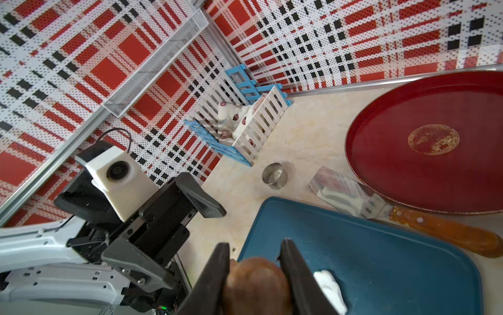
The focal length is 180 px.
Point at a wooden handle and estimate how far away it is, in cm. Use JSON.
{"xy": [428, 221], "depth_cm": 22.9}
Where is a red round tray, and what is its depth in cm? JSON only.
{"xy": [425, 137], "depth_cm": 35.0}
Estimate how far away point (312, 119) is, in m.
0.59
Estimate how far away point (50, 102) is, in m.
0.51
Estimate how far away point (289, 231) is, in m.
0.41
